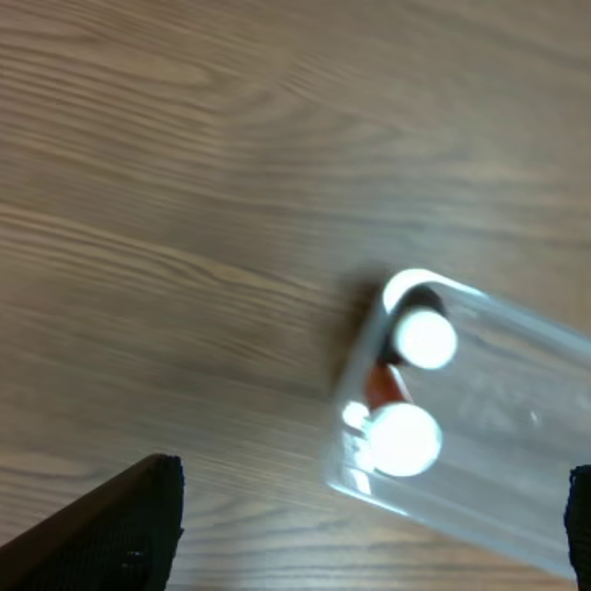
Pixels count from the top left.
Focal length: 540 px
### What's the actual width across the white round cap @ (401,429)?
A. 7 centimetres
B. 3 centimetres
B.

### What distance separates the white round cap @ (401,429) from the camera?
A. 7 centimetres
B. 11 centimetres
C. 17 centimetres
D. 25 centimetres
D.

